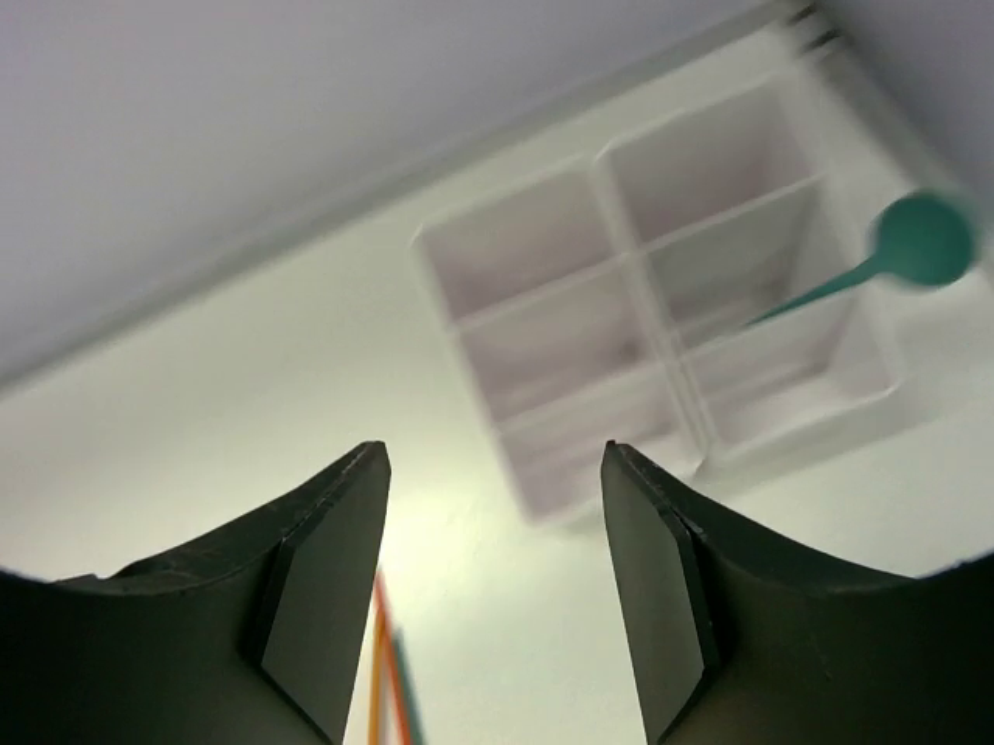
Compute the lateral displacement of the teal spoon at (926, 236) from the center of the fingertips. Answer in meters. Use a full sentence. The arm's lateral step to align the jaws with the teal spoon at (926, 236) is 0.181 meters to the right.
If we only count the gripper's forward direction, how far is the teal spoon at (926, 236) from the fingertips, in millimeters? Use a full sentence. The fingertips would come level with the teal spoon at (926, 236) after a forward move of 127 millimeters.
